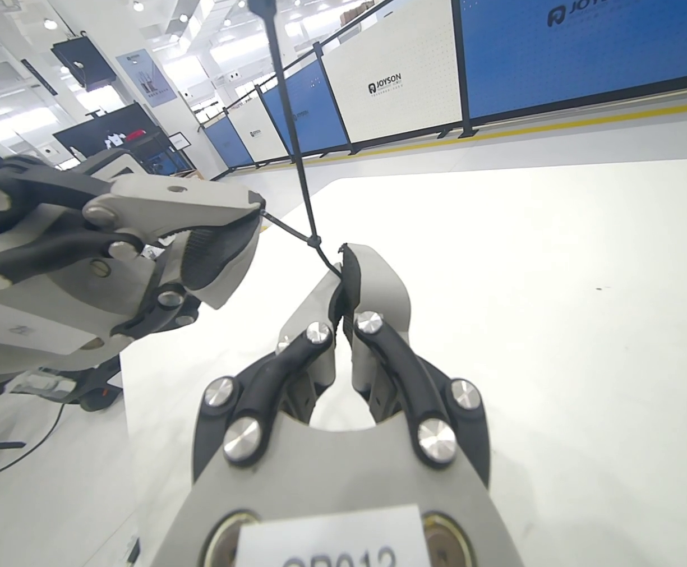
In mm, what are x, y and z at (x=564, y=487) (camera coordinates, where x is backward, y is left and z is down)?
(-140, -120, 109)

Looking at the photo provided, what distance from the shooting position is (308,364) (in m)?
0.08

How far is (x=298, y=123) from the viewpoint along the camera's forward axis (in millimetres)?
3093

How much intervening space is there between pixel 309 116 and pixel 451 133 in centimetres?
169.0

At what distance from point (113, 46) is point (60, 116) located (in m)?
1.28

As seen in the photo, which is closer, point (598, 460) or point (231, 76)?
point (598, 460)

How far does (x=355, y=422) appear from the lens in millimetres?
206

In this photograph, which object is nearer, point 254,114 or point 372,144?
point 372,144

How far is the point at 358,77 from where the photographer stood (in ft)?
7.42

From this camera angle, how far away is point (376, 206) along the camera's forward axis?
454mm

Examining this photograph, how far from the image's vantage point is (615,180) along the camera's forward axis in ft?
0.90

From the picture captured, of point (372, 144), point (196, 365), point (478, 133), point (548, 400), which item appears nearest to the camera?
point (548, 400)

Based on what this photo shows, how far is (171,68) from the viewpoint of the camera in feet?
13.58

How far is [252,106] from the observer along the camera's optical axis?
3238 mm

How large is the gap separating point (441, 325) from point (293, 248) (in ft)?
0.99

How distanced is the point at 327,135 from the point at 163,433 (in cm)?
333.8

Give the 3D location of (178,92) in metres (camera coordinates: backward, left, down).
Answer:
(-3.964, 2.703, -3.169)
